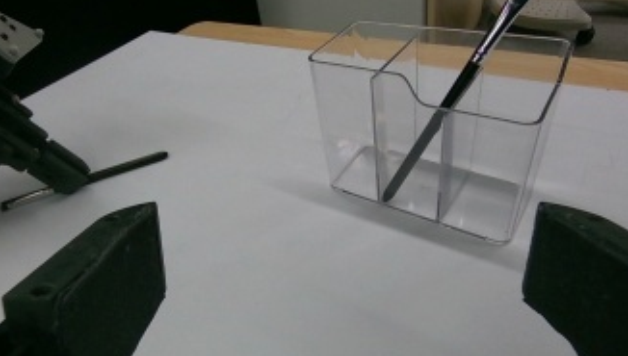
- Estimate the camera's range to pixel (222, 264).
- 0.27 meters.
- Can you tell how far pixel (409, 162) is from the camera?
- 0.25 meters.
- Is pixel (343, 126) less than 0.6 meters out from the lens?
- Yes.
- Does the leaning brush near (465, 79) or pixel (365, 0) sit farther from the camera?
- Pixel (365, 0).
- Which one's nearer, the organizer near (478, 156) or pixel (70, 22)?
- The organizer near (478, 156).
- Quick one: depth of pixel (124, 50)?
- 0.60 meters.
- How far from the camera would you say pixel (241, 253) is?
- 0.27 meters.
